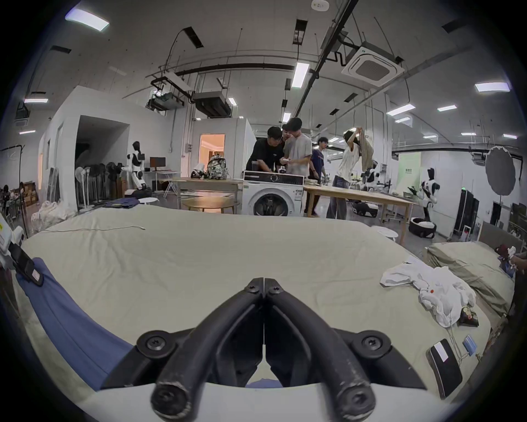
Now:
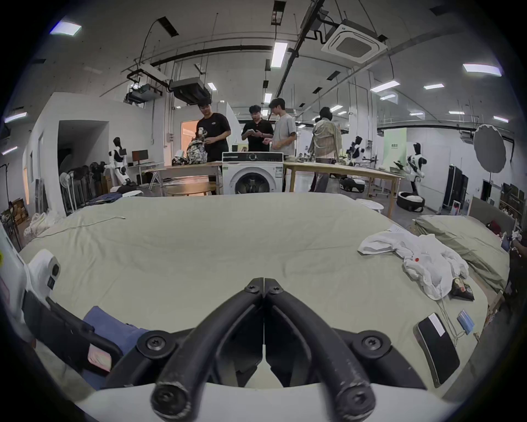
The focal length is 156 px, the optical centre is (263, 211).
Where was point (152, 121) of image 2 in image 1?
[172, 130]
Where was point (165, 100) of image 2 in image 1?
[186, 111]
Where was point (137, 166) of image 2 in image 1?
[154, 173]
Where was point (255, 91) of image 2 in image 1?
[274, 110]
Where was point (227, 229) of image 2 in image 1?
[255, 255]
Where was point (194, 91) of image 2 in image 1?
[215, 105]
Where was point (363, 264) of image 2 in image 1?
[385, 295]
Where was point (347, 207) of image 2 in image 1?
[367, 238]
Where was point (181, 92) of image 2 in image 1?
[203, 104]
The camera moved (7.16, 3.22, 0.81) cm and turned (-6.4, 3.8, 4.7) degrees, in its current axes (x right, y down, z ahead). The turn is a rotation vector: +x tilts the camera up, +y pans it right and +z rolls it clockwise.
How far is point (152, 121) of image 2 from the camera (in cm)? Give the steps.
Same point in image 1: (172, 130)
Lens distortion: too large to triangulate
Estimated depth ≈ 441.2 cm
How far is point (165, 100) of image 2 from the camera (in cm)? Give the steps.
Same point in image 1: (186, 111)
Lens distortion: too large to triangulate
Estimated depth ≈ 425.8 cm
